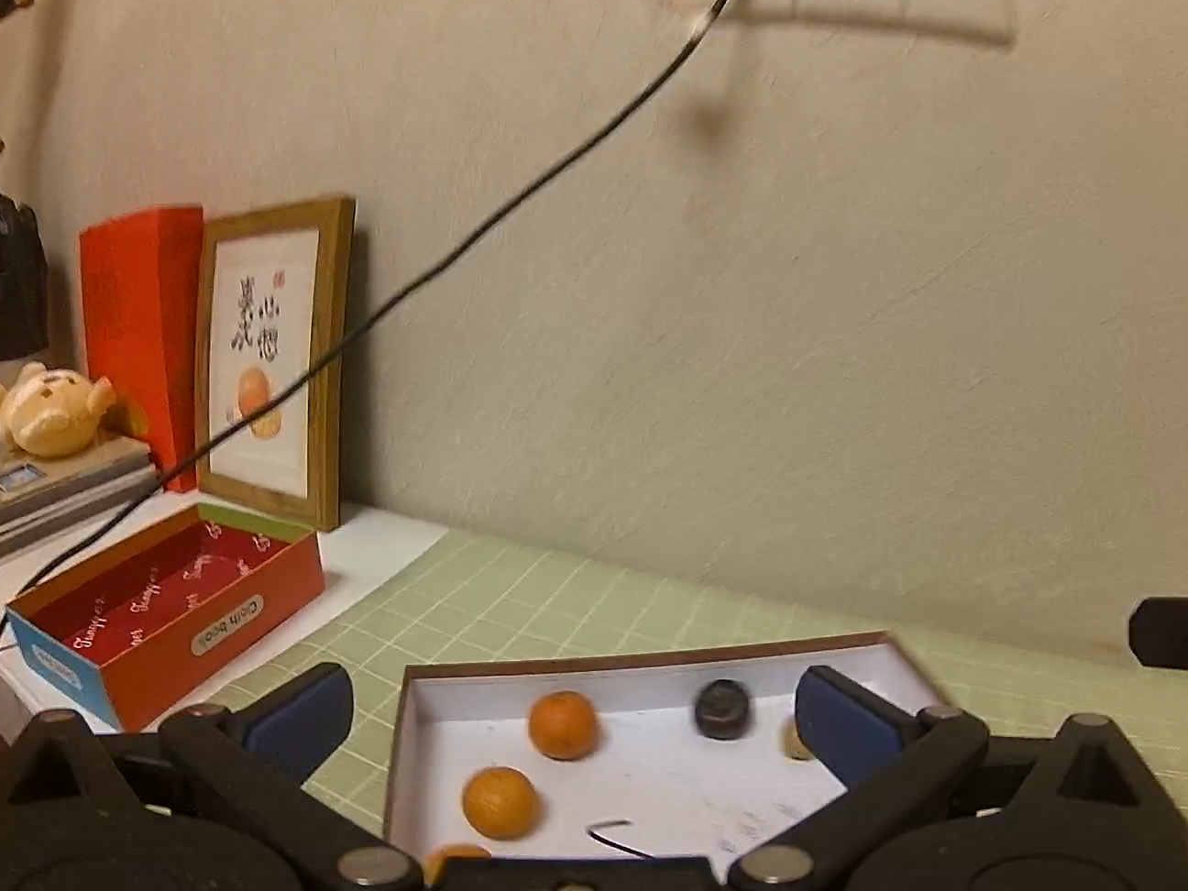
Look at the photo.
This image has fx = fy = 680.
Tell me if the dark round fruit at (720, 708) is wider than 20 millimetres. Yes
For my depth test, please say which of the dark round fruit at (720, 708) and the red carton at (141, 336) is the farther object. The red carton
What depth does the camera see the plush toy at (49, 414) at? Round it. 0.67 metres
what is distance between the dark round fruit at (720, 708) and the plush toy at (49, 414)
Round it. 0.84 metres
